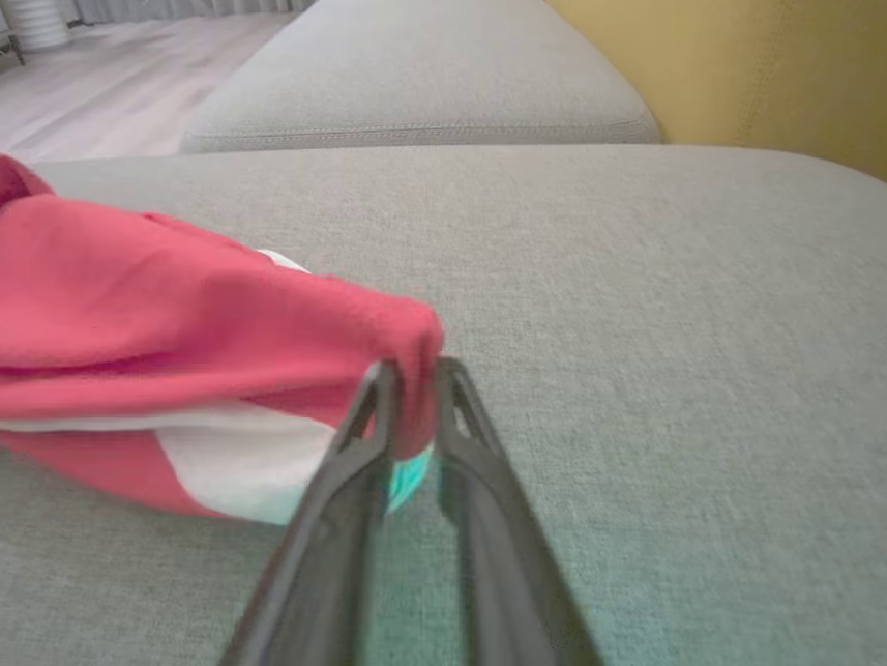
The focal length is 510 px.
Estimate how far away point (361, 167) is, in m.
0.34
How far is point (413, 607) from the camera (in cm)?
13.5
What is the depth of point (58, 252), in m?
0.17
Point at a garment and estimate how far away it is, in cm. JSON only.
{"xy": [20, 312], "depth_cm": 16.1}
